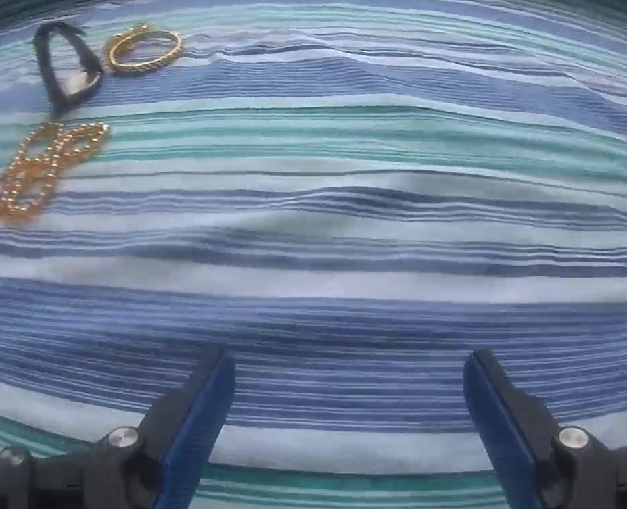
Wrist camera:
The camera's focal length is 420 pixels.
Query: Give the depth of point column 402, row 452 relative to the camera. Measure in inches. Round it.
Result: 5 inches
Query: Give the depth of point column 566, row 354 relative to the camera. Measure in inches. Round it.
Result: 5 inches
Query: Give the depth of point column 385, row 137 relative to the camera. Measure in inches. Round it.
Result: 8 inches
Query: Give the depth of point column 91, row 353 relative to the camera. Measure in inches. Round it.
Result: 5 inches
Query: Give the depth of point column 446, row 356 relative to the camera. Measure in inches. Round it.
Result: 5 inches
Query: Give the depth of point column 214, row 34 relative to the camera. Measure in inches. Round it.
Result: 12 inches
